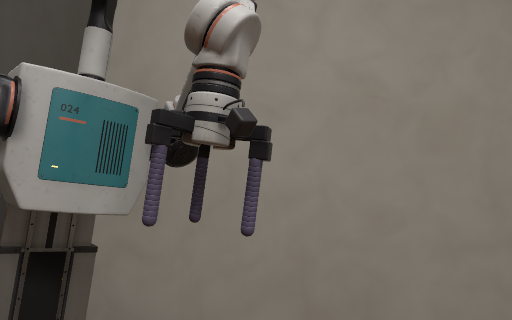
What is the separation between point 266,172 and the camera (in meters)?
2.51

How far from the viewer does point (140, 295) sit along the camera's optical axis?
2473 millimetres

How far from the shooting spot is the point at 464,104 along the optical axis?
250.0 centimetres

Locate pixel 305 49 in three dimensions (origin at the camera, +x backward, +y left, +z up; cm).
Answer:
(-258.1, -33.8, 75.4)

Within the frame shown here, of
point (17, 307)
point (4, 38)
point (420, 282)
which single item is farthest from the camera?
point (420, 282)

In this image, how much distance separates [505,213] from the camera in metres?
2.42

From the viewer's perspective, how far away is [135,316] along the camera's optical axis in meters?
2.46

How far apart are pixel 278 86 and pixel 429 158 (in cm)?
110.2

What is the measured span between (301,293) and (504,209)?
4.623ft

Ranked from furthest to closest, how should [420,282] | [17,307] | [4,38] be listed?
[420,282]
[4,38]
[17,307]

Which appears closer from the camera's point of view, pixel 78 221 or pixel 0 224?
pixel 0 224

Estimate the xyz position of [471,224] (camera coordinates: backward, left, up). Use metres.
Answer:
(-2.426, -1.382, -0.414)

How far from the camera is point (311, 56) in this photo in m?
2.58

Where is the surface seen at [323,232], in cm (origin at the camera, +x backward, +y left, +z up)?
(-246.1, -43.9, -47.2)

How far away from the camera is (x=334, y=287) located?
242.6 cm

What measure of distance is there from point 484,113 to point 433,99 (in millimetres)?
339

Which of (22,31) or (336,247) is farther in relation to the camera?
(336,247)

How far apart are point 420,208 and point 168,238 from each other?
1.66 meters

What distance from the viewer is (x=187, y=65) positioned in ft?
8.55

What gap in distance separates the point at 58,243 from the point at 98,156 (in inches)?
12.13

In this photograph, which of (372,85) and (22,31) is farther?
(372,85)

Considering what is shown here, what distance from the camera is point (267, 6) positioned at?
2.62 meters

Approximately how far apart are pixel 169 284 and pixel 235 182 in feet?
2.60
